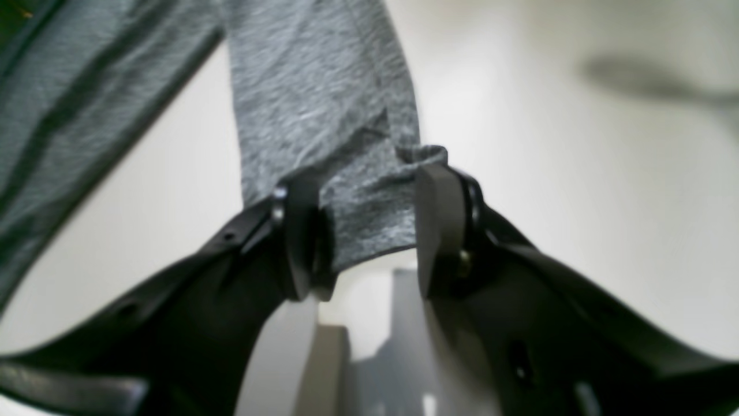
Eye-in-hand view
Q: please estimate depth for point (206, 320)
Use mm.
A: 66 millimeters
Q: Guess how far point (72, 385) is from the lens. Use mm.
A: 40 millimeters
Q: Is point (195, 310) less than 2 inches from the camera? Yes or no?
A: No
